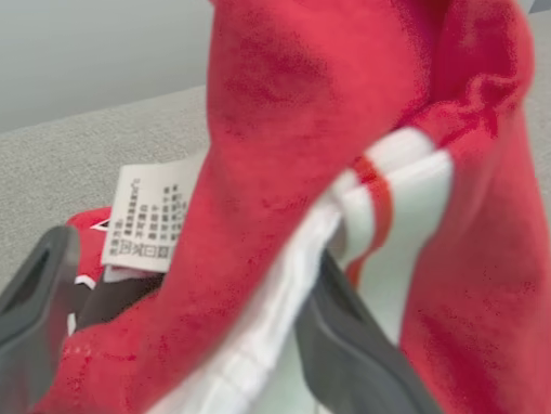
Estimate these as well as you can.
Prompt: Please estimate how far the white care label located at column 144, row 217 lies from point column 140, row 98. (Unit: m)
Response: They're about 0.627 m apart.

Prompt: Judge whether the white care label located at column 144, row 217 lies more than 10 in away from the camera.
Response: No

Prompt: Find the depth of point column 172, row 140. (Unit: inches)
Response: About 12.6 in from the camera.

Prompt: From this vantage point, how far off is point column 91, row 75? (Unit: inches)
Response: About 24.9 in from the camera.

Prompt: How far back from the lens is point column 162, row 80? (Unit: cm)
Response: Looks like 71.9 cm.

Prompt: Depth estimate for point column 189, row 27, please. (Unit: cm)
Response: Roughly 69.9 cm.

